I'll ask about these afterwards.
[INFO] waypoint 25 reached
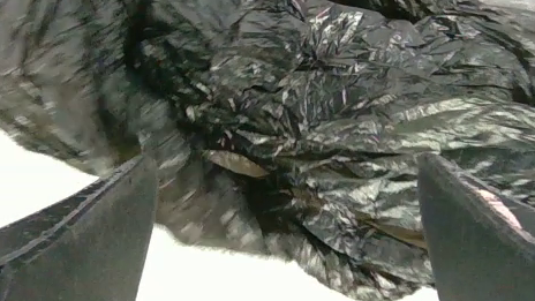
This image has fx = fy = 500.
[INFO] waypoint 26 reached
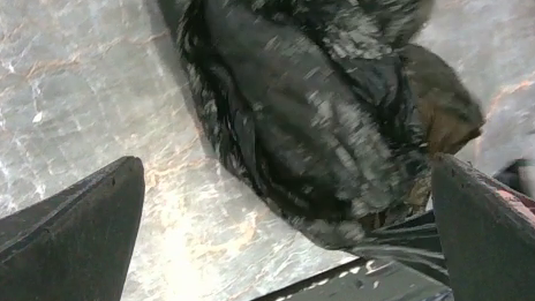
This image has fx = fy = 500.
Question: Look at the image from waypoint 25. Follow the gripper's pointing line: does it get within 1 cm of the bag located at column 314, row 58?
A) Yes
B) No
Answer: B

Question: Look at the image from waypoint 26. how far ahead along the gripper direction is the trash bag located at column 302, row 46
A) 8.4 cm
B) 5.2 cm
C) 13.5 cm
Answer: C

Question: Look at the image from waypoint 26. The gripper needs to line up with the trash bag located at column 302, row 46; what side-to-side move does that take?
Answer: 0.9 cm to the right

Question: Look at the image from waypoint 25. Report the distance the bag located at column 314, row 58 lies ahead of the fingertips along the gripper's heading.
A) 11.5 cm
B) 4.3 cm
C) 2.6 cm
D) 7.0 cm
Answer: D

